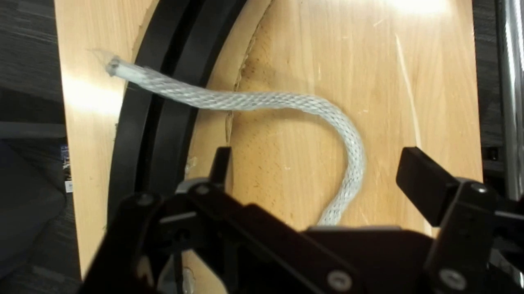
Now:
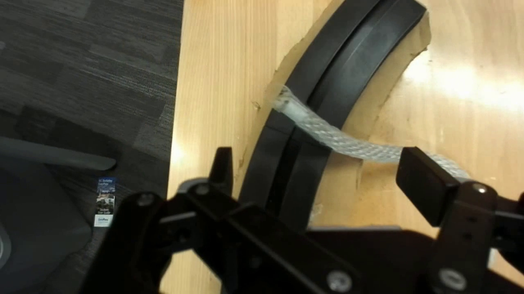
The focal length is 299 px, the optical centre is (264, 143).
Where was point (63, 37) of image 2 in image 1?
out of view
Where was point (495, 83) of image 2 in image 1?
[369, 14]
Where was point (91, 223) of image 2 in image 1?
[63, 190]
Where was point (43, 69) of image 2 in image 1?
out of view
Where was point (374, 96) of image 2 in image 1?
[237, 43]
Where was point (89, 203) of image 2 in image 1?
[56, 171]
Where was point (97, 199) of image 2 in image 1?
[63, 166]
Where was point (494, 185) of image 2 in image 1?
[366, 117]
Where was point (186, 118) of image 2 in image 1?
[76, 82]
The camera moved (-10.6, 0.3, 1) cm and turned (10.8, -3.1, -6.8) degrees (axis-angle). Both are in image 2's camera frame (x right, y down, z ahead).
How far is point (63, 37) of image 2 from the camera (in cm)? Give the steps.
In image 1: out of view, so can't triangulate
Depth ≈ 172.7 cm
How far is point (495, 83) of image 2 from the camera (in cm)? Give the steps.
In image 1: (369, 14)
Lens distortion: small
Without the rotation = (369, 14) rotated by (-10.8, 3.1, 6.8) degrees = (392, 88)
Shift in x = 392 - 495 = -103 px
Pixels from centre = 392 - 264 = 128 px
Depth = (focal length · move right - pixels from centre · move ahead) / shift = (299 · (-10.6) - 128 · 1) / (-103) = (-3169.4 - 128) / (-103) = -3297.4 / (-103) = 32.0 cm
